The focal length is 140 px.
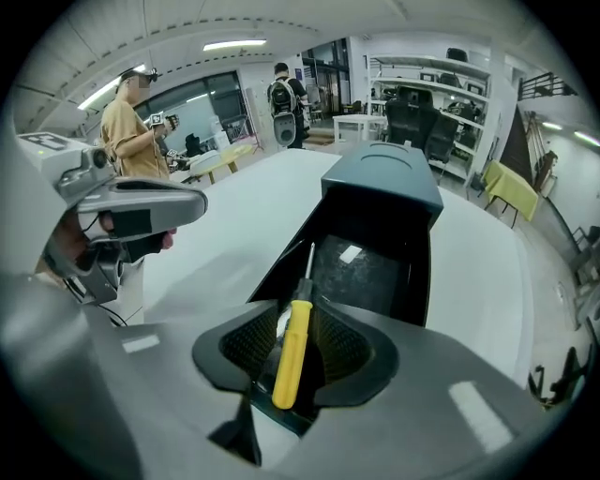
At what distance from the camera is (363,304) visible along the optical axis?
13.9 cm

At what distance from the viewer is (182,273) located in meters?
0.200

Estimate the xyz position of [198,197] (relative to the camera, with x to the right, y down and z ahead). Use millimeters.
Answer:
(-89, -33, 107)

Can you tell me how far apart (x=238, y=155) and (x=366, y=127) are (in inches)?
67.17

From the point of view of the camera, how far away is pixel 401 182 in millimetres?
154

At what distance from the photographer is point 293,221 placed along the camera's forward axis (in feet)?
0.796

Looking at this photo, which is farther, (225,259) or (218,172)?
(218,172)

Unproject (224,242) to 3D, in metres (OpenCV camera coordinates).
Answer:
(-0.133, 0.013, 0.235)

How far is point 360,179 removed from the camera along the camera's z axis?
0.168 metres

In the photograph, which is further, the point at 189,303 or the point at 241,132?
the point at 241,132

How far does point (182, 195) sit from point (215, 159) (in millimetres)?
1090

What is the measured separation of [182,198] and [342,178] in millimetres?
178

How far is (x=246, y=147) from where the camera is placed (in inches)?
40.46

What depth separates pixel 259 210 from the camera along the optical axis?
0.281 meters

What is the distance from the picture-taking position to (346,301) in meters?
0.144

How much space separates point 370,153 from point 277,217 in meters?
0.216

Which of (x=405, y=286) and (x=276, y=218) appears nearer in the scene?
(x=405, y=286)

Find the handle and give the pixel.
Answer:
(292,352)
